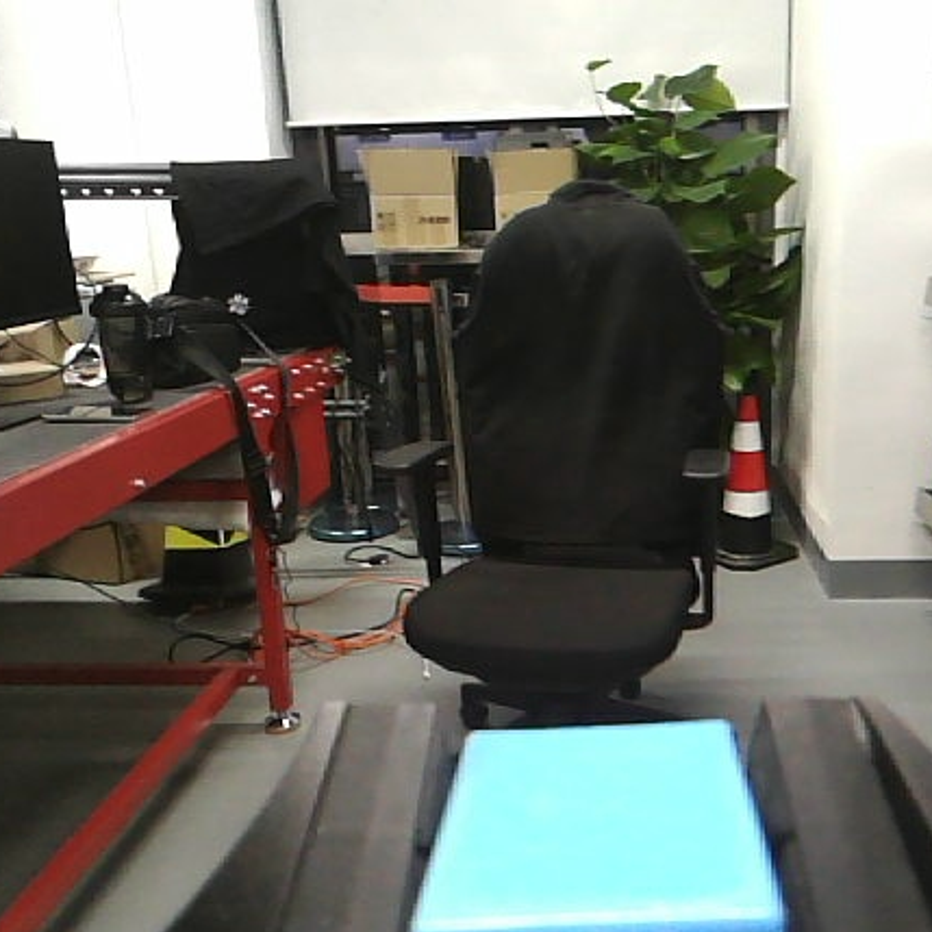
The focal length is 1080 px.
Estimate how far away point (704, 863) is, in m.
0.083
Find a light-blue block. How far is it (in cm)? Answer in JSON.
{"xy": [602, 902], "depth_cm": 7.9}
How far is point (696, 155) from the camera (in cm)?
295.2
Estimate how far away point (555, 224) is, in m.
2.115
